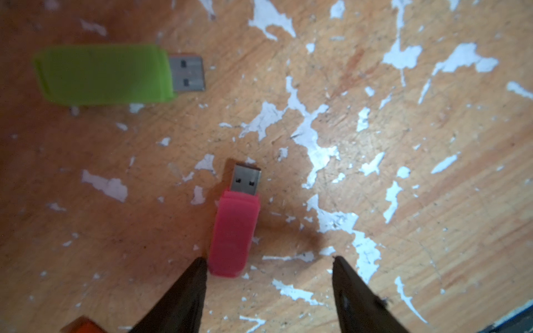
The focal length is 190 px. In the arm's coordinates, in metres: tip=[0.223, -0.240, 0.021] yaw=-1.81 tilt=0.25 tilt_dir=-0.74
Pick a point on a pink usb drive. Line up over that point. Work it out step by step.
Pink usb drive: pixel (233, 228)
Where the gripper would land: (268, 259)
Error right in the image ≈ -0.017 m
Error up in the image ≈ 0.024 m
Image right, in the arm's axes = (cos(yaw), sin(yaw)) = (cos(-1.81), sin(-1.81)) = (-0.237, -0.972)
Image up, in the arm's axes = (-sin(yaw), cos(yaw)) = (0.972, -0.237)
Move = error right · image right + error up · image up = -0.017 · (-0.237, -0.972) + 0.024 · (0.972, -0.237) = (0.027, 0.011) m
New position = tip + move = (0.223, -0.240) + (0.027, 0.011) = (0.250, -0.229) m
Length of the move = √(0.027² + 0.011²) = 0.029 m
Lined up before the move (within 0.02 m)? 0.029 ≥ 0.02, so no
